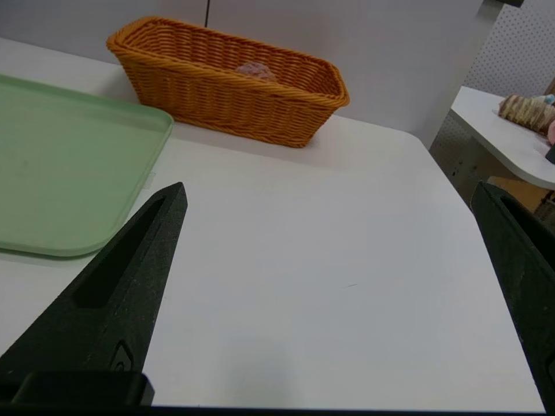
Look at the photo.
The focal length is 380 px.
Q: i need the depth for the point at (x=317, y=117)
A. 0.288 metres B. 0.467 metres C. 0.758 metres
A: B
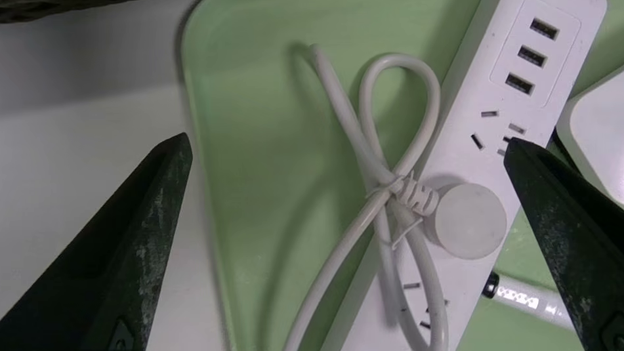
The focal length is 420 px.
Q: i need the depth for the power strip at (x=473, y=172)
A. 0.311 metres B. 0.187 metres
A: B
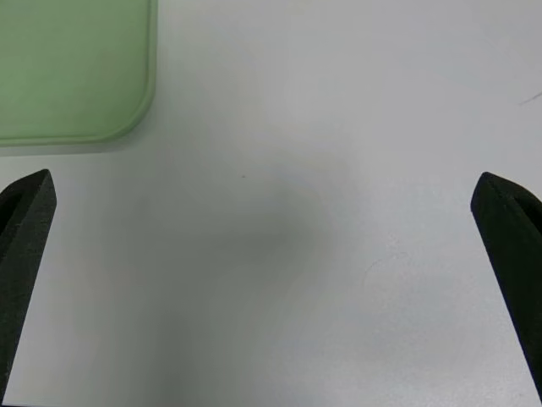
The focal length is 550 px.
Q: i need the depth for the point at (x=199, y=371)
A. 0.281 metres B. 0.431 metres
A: A
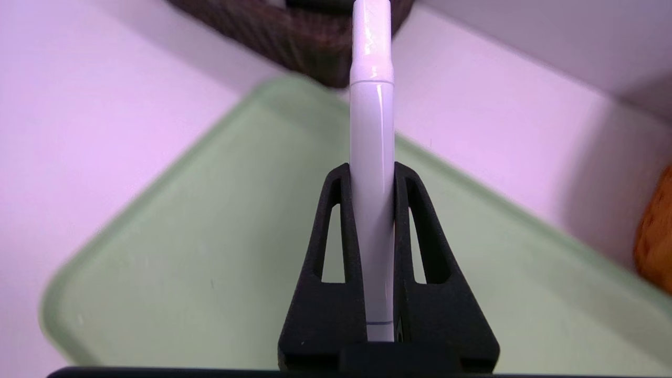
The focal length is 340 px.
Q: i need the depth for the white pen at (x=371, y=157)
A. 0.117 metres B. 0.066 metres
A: A
